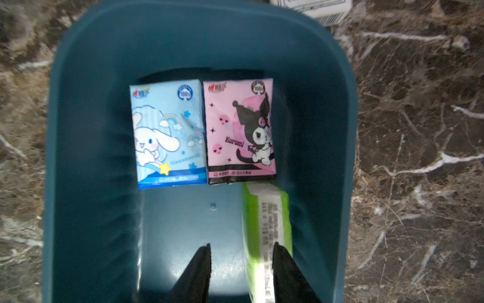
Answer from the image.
How wide is the pink Kuromi pack at column 237, row 101, for grasping purposes? Reply in plain English. -> It measures about 4.8 cm.
How wide is the blue-and-white pack at column 169, row 128, for grasping purposes? Reply in plain English. -> It measures about 5.1 cm.
